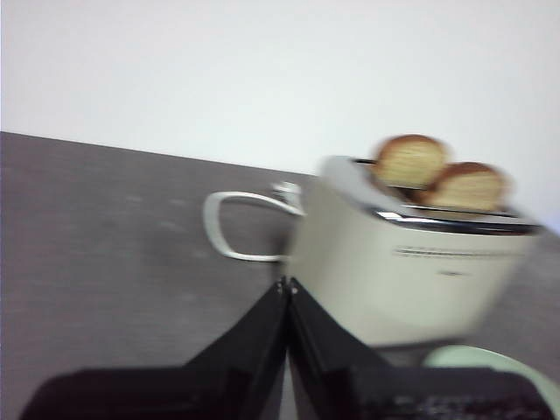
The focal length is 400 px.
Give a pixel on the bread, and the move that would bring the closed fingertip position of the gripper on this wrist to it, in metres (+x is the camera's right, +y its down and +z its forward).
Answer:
(467, 185), offset (0.179, -0.052, 0.260)

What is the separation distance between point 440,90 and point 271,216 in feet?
1.73

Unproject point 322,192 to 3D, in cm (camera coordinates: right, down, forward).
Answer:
(3.8, -2.0, 41.8)

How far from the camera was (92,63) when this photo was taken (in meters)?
0.67

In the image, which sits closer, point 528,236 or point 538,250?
point 528,236

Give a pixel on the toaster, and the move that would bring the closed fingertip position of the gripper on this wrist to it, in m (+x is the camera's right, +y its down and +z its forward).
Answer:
[411, 262], offset (0.119, 0.023, 0.246)

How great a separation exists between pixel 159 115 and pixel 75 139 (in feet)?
0.51

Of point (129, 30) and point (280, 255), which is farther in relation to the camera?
point (129, 30)

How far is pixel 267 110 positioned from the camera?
2.680 feet

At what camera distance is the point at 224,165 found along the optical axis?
828mm

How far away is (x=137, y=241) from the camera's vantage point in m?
0.52

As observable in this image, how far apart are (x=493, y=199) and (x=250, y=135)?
52.8cm

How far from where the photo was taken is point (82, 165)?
0.66 metres

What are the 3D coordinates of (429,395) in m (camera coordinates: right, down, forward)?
(0.019, 0.024, 0.053)

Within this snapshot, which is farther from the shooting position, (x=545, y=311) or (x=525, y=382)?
(x=545, y=311)

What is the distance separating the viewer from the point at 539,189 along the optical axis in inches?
47.50

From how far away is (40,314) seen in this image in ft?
1.23

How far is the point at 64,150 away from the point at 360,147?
2.019 ft

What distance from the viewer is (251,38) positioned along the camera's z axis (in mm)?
731
